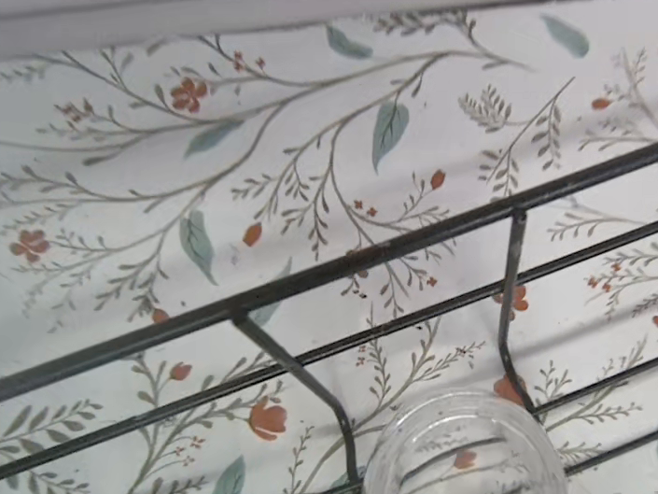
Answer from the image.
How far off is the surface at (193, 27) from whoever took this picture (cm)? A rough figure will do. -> About 34 cm
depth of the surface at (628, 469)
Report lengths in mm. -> About 245 mm
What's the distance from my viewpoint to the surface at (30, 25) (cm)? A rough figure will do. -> About 36 cm
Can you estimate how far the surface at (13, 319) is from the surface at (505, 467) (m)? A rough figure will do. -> About 0.22 m
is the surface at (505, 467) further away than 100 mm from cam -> Yes
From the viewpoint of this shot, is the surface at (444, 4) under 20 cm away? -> No
